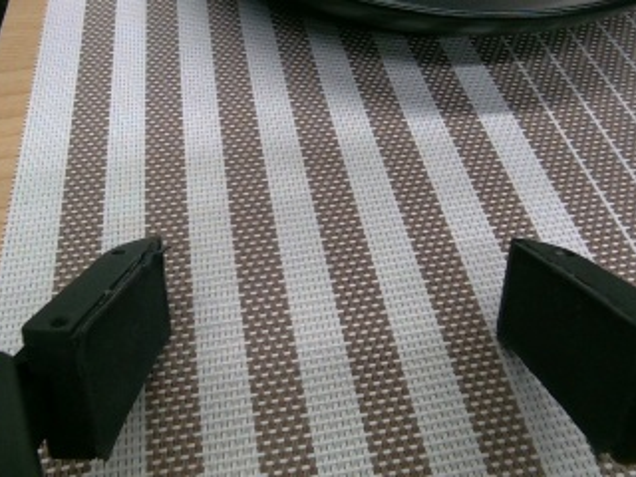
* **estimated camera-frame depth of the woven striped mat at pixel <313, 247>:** 112 mm
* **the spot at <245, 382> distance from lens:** 94 mm
